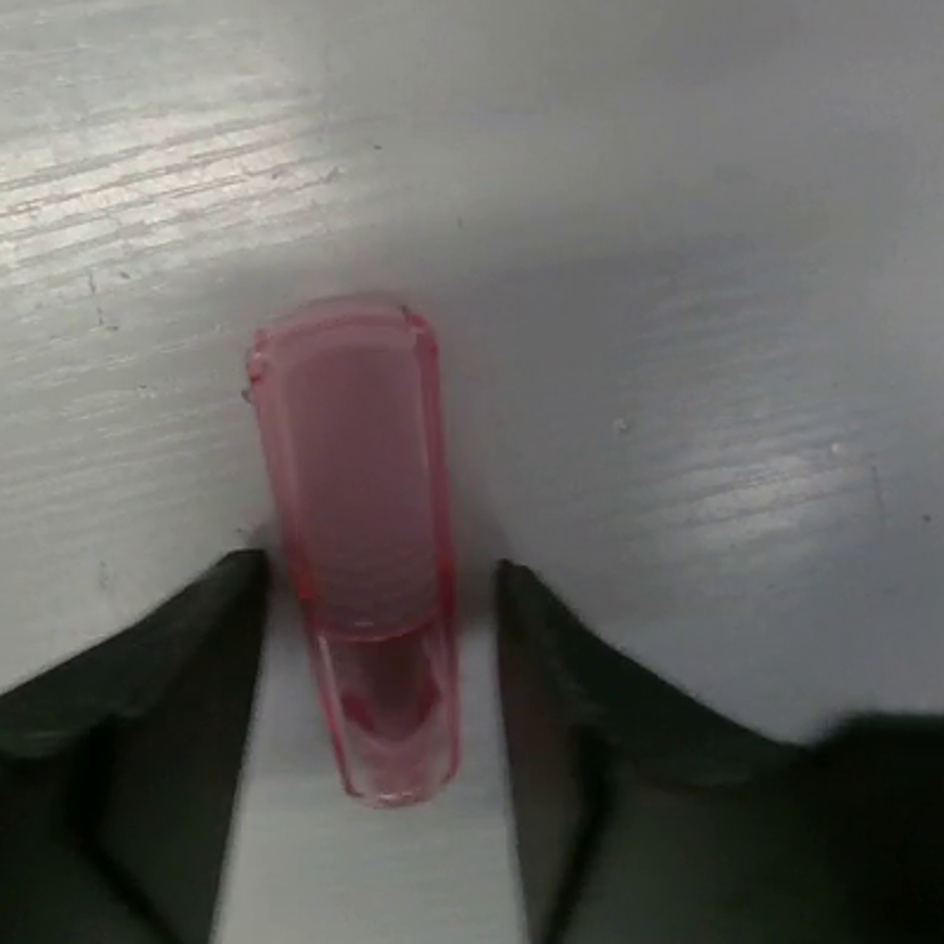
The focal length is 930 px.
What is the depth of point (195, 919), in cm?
9.1
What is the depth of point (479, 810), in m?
0.17
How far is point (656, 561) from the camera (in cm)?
15.2
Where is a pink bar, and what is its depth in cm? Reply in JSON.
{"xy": [341, 370], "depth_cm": 13.6}
